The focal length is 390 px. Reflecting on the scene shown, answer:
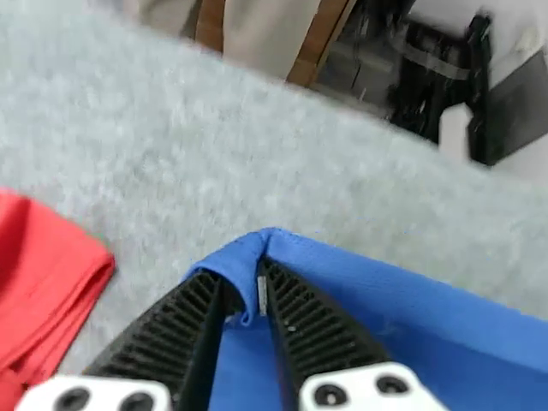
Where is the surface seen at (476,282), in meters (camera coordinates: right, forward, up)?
(0.139, 0.256, -0.053)

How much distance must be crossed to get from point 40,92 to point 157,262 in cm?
14.0

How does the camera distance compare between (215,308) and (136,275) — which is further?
(136,275)

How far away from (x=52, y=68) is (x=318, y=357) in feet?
0.884

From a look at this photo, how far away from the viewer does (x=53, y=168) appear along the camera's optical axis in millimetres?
240

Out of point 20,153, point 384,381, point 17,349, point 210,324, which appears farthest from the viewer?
point 20,153

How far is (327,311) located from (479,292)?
0.655 ft

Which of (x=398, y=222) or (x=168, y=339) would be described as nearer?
(x=168, y=339)

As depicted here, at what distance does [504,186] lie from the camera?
0.289 metres

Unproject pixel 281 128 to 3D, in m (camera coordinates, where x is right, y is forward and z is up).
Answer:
(0.012, 0.277, 0.052)

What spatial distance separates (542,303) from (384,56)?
1.062 m

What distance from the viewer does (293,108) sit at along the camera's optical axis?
286 mm

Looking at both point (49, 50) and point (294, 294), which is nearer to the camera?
point (294, 294)

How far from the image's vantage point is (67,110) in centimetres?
25.7

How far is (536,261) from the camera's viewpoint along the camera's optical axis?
269 mm

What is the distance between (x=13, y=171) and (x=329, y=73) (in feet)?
3.336

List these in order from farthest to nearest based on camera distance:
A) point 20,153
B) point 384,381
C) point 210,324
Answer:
point 20,153, point 210,324, point 384,381

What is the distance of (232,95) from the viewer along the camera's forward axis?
28.2 centimetres

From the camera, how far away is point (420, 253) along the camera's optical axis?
25.9 cm

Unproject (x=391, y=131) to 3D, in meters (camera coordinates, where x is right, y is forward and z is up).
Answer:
(0.095, 0.292, 0.052)

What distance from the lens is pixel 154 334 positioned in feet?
0.300

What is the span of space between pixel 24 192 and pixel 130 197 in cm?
6.0

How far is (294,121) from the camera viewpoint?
0.923 ft
